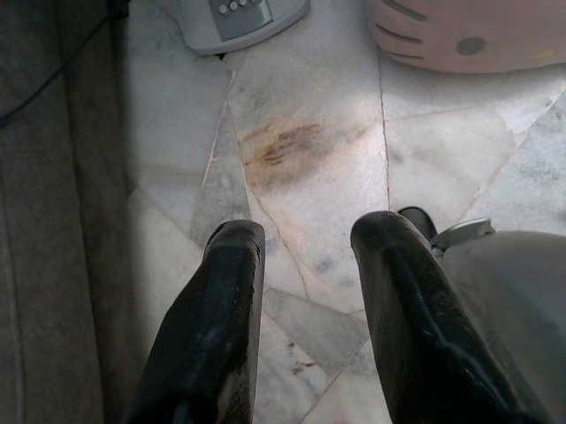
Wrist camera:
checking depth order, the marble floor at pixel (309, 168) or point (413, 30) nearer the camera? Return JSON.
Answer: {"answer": "point (413, 30)"}
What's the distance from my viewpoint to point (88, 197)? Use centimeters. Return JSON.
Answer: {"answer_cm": 50.5}
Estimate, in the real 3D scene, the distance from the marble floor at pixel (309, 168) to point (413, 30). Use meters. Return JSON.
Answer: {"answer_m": 0.259}
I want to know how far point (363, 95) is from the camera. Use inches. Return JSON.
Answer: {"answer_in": 23.8}
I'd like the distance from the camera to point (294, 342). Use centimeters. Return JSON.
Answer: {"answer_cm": 64.0}
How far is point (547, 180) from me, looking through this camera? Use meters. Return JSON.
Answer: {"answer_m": 0.554}
